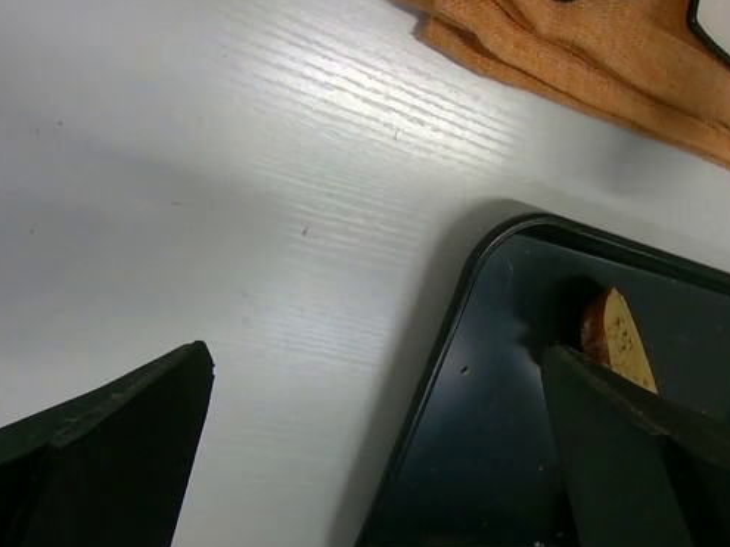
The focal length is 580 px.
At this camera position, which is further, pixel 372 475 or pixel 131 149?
pixel 372 475

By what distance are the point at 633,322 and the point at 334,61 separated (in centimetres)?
22.2

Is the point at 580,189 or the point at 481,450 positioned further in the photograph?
the point at 481,450

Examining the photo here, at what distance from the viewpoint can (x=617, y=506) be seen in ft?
0.320

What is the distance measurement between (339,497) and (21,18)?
26.2cm

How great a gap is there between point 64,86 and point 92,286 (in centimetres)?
7.6

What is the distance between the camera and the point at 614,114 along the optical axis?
28.0 cm

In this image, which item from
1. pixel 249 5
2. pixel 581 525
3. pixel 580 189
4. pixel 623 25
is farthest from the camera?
pixel 580 189

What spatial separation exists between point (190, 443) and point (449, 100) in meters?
0.185

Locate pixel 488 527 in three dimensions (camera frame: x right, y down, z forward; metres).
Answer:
(0.082, 0.167, 0.372)

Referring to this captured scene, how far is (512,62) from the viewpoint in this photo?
246 millimetres

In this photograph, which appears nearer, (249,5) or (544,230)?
(249,5)

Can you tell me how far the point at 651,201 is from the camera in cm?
31.9

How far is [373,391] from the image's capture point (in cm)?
30.2

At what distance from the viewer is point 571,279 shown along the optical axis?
0.320 metres

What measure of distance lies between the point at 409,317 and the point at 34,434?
21.5 cm

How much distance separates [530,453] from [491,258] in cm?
14.3

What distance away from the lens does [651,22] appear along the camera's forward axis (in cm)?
26.4

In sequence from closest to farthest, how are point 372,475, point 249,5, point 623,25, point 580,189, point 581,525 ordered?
point 581,525 → point 249,5 → point 623,25 → point 580,189 → point 372,475

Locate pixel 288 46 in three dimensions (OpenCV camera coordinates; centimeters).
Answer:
(-3.0, -8.9, 22.8)

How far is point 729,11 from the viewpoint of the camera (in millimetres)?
263

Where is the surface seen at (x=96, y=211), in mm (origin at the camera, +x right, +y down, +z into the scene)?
(-102, -24, 227)

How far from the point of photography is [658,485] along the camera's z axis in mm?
82
